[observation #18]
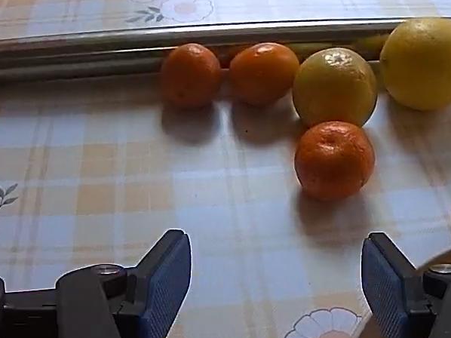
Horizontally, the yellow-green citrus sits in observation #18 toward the right.
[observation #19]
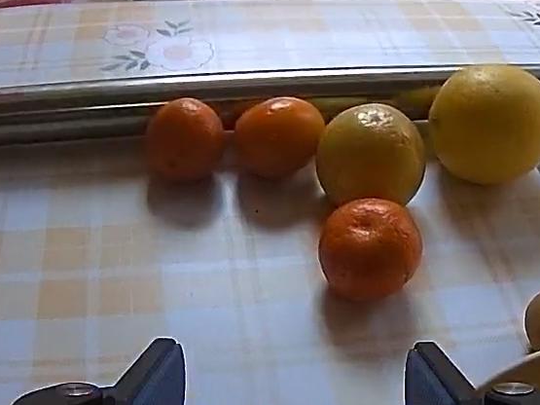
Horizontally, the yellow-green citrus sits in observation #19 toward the right.
